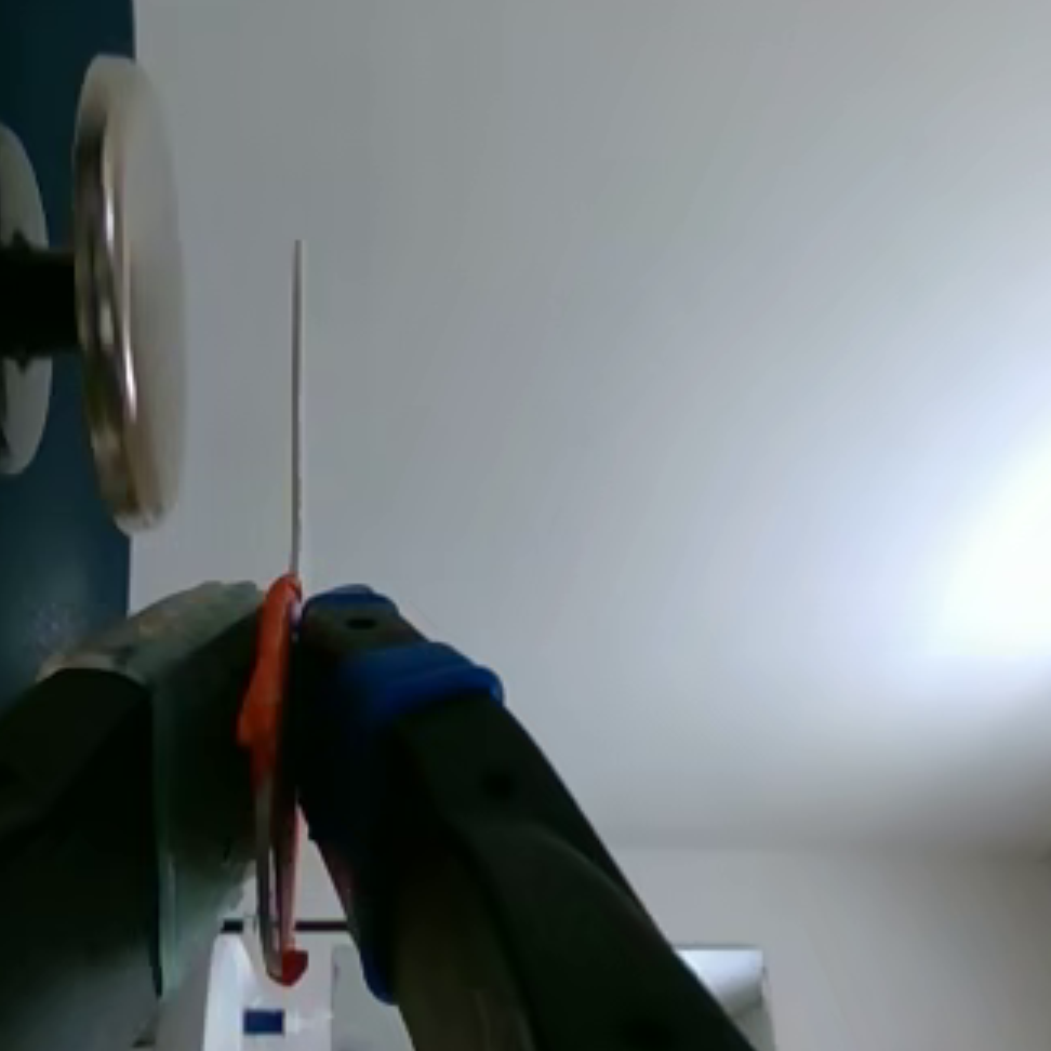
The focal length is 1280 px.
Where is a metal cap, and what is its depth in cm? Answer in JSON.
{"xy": [128, 296], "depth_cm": 11.5}
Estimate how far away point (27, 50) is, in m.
0.54
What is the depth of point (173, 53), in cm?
101.1
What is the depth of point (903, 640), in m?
1.84
